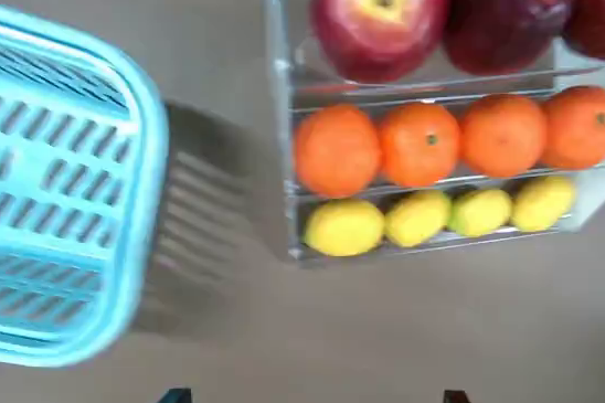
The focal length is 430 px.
The light blue basket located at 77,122, left or right of the fingertips, and how much (m)?
0.270 left
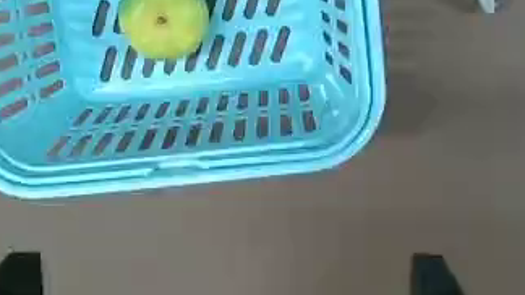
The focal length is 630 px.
The green apple, left or right of the fingertips, and how much (m)?
0.086 left
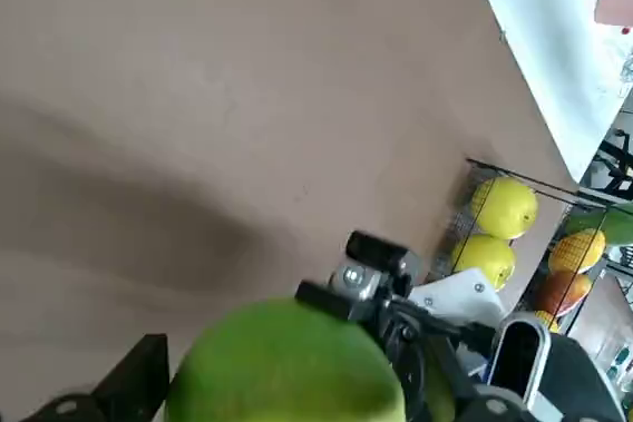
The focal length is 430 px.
The green apple located at 284,383, left or right of the fingertips, and how much (m)?
0.002 left
